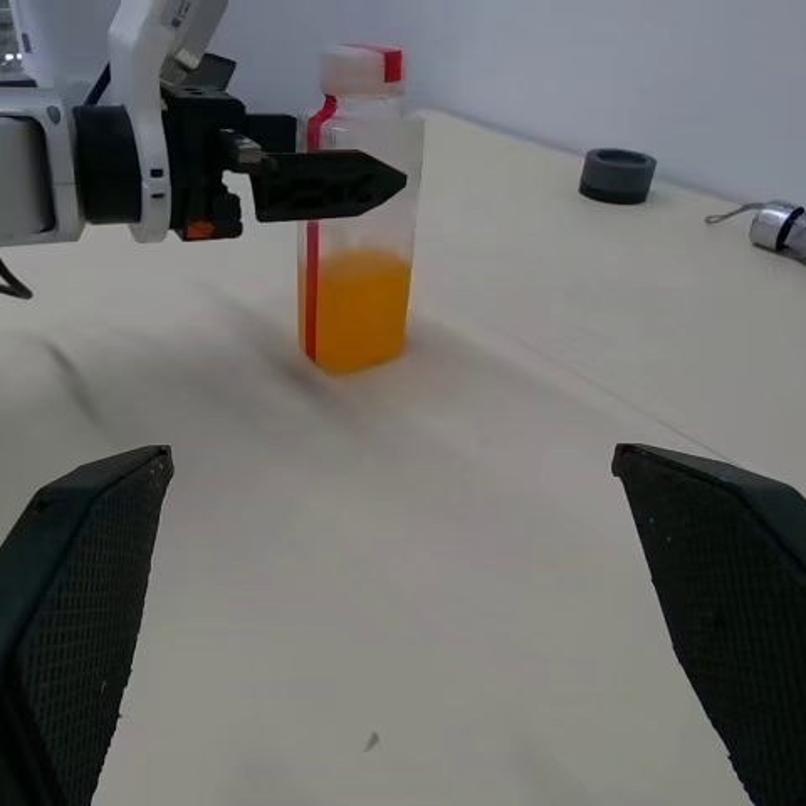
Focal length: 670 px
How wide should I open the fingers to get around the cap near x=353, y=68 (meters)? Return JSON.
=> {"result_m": 0.022}
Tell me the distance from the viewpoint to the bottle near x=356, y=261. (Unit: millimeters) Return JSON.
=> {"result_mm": 344}
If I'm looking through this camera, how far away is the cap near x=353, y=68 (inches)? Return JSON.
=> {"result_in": 11.7}
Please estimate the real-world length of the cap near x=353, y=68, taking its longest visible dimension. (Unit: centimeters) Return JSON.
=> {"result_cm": 3.7}
